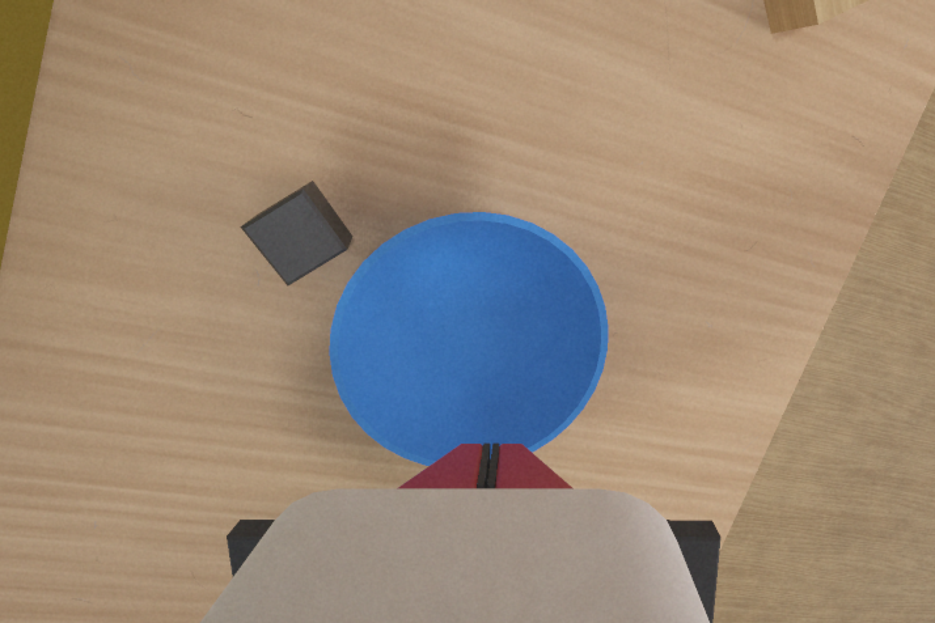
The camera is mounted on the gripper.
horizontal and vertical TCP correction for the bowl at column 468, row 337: 16 mm to the left and 5 mm up
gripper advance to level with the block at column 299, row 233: 57 mm
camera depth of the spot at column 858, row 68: 239 mm
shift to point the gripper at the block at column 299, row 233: 69 mm to the left and 53 mm up
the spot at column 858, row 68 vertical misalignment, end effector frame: 116 mm up
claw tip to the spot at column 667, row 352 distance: 142 mm
